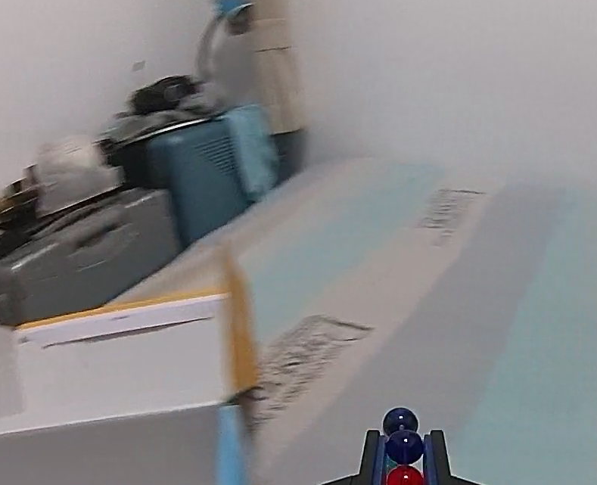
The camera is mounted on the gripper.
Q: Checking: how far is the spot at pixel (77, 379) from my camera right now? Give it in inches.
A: 21.4 inches.
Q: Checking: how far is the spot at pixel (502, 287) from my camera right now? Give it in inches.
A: 27.0 inches.
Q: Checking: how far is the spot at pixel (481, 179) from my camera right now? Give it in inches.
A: 44.0 inches.
